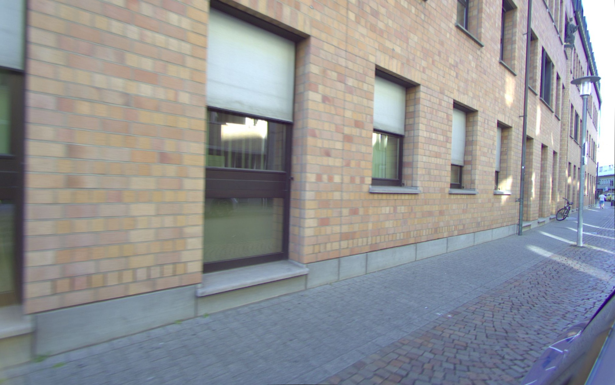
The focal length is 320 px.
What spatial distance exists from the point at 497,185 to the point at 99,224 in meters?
11.4

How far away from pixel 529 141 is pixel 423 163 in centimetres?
891

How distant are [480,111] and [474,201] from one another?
227 cm

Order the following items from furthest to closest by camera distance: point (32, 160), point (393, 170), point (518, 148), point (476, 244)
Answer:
point (518, 148), point (476, 244), point (393, 170), point (32, 160)

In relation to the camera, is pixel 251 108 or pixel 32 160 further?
pixel 251 108

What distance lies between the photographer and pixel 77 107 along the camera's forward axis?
2772 millimetres

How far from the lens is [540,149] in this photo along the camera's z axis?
42.5 ft

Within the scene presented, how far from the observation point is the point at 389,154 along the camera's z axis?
6900 millimetres

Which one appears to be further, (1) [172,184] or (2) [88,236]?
(1) [172,184]

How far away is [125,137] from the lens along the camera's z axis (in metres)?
3.02

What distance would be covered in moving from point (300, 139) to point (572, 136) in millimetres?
24020

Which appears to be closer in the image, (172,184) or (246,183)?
(172,184)

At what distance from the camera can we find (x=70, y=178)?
2750 mm

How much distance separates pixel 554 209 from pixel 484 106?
1207cm

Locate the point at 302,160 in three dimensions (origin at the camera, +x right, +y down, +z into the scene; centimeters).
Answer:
(-1, -40, 463)

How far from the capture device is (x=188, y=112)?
341 cm

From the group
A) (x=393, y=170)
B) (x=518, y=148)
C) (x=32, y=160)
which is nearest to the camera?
(x=32, y=160)

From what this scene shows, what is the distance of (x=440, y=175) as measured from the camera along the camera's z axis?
7.06 meters

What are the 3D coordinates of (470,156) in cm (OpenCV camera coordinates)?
(450, -84, 859)

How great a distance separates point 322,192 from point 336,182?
312 mm

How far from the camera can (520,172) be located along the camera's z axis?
10.9m

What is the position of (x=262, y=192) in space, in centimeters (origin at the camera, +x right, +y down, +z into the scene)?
(-58, 5, 447)

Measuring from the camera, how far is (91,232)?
2.86 metres
